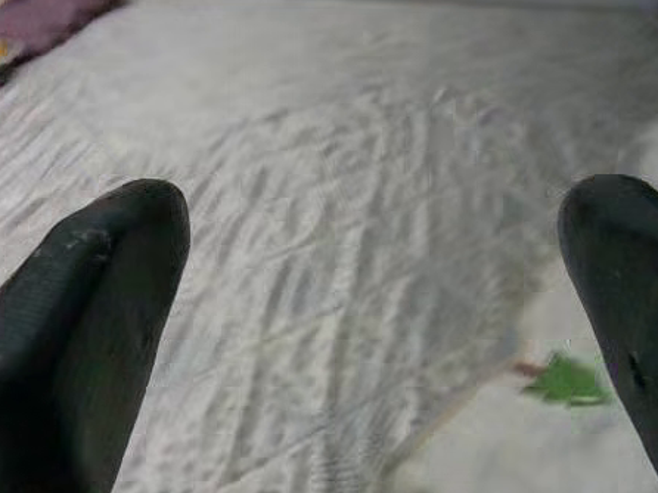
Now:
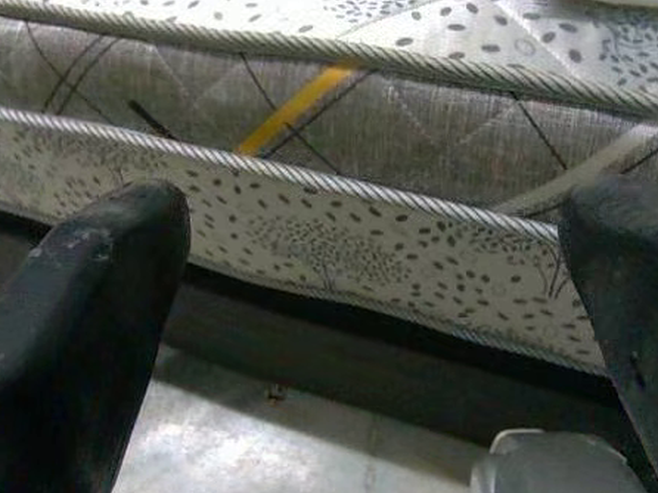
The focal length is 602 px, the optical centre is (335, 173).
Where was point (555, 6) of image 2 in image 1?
out of view
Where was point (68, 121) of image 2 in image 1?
out of view
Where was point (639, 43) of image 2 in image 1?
out of view
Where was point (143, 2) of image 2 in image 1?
out of view
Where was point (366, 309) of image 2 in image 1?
out of view
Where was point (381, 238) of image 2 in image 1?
out of view
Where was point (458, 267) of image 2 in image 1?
out of view
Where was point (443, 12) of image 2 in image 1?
out of view
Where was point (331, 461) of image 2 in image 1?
out of view
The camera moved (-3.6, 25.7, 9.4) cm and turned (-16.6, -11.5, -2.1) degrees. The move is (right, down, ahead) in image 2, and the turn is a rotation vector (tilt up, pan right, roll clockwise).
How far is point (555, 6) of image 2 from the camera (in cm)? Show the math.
Same point in image 1: out of view, so can't triangulate
Depth ≈ 30.5 cm
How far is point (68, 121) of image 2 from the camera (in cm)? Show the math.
Same point in image 1: out of view, so can't triangulate
Depth ≈ 37.2 cm
